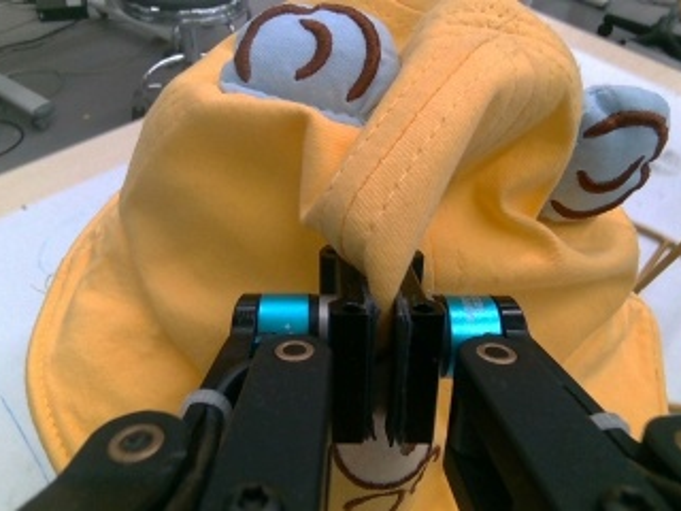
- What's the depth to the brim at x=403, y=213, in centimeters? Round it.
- Around 9 cm.
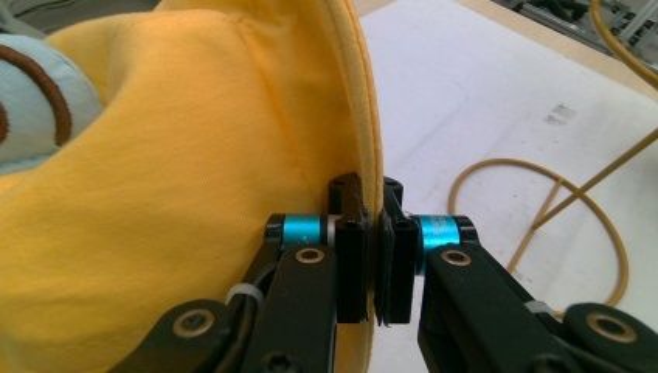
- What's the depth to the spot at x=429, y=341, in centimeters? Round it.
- Around 7 cm.
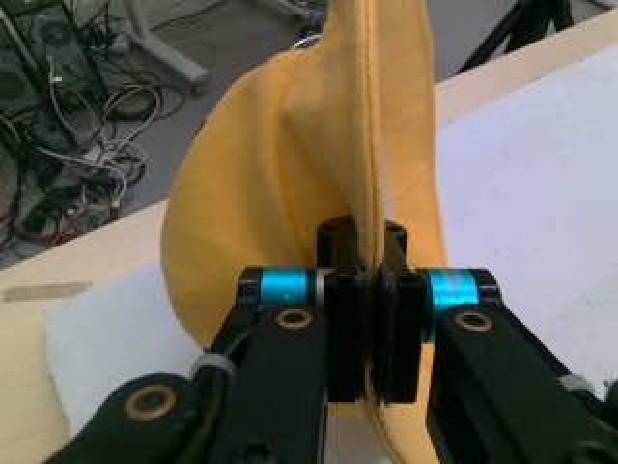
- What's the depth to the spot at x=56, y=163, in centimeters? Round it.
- Around 126 cm.
